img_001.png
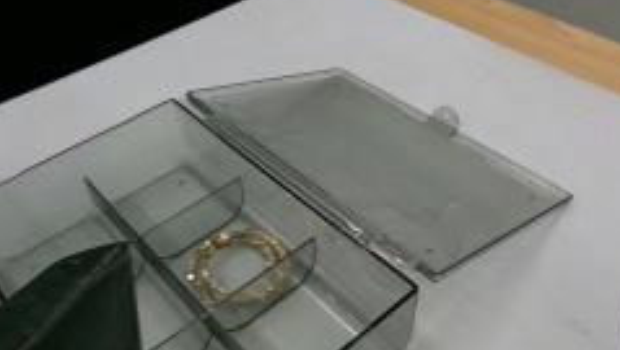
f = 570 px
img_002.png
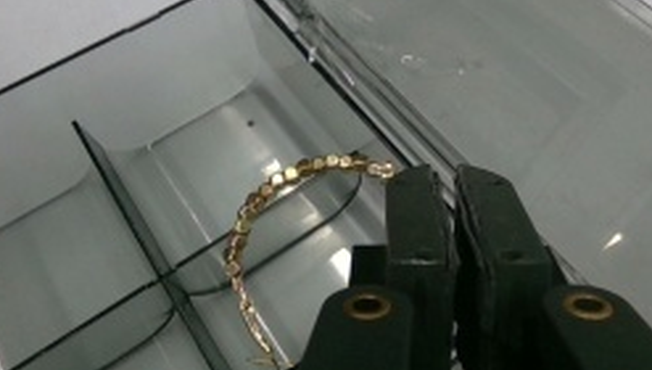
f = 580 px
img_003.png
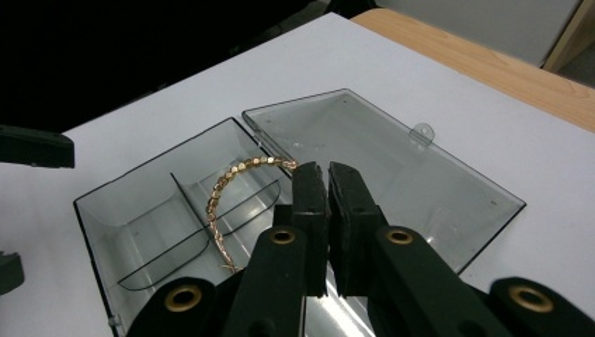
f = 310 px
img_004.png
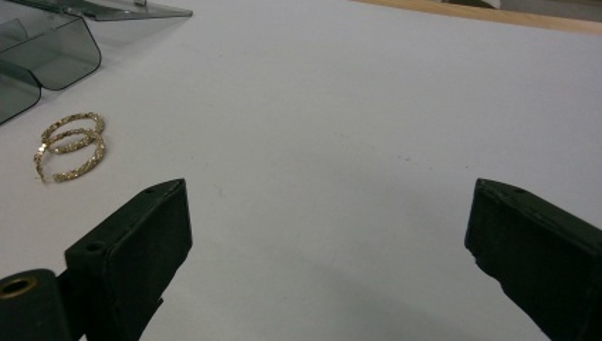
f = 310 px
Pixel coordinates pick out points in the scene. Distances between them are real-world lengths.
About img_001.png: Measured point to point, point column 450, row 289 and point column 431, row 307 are 1.4 centimeters apart.
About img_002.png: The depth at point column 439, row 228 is 8.6 centimeters.
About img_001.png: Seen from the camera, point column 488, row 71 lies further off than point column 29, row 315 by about 32.2 centimeters.
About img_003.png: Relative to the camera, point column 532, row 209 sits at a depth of 21.2 centimeters.
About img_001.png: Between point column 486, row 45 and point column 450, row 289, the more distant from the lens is point column 486, row 45.
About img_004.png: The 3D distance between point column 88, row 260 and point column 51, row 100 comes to 27.6 centimeters.
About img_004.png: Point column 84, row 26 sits 26.4 centimeters from the camera.
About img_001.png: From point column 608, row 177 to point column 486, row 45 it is 15.0 centimeters.
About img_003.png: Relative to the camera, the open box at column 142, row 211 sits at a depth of 23.5 centimeters.
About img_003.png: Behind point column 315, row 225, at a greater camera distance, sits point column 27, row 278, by 13.5 centimeters.
